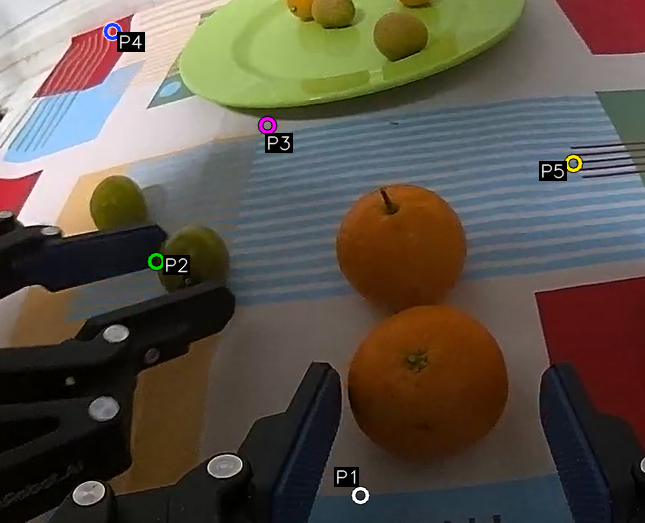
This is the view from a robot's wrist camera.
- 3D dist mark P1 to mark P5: 148 millimetres
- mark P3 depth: 243 millimetres
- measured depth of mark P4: 401 millimetres
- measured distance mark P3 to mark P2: 97 millimetres
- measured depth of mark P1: 125 millimetres
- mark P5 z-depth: 174 millimetres
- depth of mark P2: 186 millimetres
